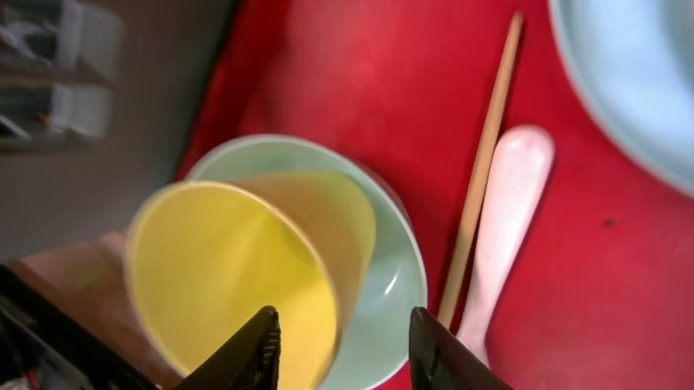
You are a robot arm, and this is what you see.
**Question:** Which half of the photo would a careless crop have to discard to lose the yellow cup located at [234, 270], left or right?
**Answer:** left

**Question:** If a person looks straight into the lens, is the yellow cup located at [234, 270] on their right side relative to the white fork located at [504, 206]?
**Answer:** yes

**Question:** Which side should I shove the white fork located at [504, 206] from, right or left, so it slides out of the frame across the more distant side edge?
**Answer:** right

